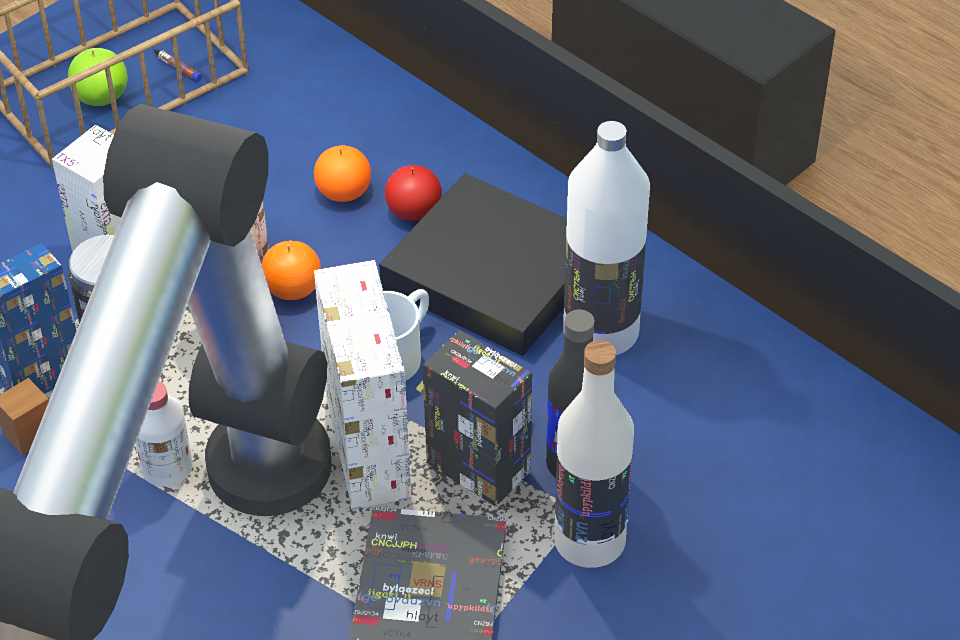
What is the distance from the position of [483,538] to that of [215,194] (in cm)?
57.6

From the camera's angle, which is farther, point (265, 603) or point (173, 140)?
point (265, 603)

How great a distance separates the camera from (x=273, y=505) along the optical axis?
220.6 centimetres

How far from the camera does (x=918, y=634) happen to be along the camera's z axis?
211.8 cm

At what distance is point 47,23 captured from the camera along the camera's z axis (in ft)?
9.10

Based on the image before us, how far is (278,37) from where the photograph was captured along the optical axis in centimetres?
275.2

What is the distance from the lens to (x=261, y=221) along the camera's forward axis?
2.42 m

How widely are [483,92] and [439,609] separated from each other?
80.6cm

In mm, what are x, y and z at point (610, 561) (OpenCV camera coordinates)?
(137, 254, 2178)

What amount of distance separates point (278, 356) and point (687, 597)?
0.49 m

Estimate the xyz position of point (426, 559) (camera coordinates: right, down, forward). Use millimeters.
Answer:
(-56, 250, 2165)

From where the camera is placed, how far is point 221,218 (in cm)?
178.7

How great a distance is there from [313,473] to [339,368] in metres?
0.18

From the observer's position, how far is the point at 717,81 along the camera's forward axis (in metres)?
3.33

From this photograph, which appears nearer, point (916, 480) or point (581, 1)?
point (916, 480)

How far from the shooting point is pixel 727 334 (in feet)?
7.85

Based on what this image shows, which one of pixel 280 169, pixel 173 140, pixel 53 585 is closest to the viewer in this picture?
pixel 53 585
